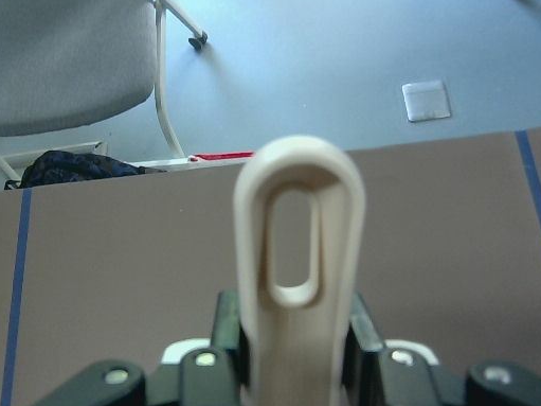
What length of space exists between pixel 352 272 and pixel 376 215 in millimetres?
320

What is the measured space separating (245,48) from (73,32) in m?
0.607

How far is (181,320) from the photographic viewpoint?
424 millimetres

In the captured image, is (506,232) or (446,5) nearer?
(506,232)

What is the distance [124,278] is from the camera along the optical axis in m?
0.448

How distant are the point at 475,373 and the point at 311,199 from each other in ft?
0.179

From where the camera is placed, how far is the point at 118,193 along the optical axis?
486 millimetres

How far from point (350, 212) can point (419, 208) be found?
13.18 inches

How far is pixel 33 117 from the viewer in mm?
926

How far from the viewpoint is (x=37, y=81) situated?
0.962m

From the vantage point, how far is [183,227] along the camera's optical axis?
461mm

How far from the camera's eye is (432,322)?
39.6cm

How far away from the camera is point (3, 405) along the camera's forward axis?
1.348 feet

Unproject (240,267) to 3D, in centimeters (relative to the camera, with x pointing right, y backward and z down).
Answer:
(-0.8, -13.0, 1.7)

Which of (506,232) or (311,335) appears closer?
(311,335)

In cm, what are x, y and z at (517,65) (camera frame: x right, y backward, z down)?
(66.5, -135.1, -37.2)

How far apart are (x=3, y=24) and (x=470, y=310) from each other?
1078mm

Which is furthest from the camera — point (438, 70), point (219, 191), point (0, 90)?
point (438, 70)

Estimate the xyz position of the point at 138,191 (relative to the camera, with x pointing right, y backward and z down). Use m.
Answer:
(-0.132, -0.483, -0.012)

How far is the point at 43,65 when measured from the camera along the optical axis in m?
0.975

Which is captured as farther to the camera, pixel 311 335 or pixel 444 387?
pixel 311 335

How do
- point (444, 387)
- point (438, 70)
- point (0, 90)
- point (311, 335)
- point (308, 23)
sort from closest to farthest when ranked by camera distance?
point (444, 387)
point (311, 335)
point (0, 90)
point (438, 70)
point (308, 23)

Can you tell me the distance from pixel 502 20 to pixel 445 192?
120.6 centimetres
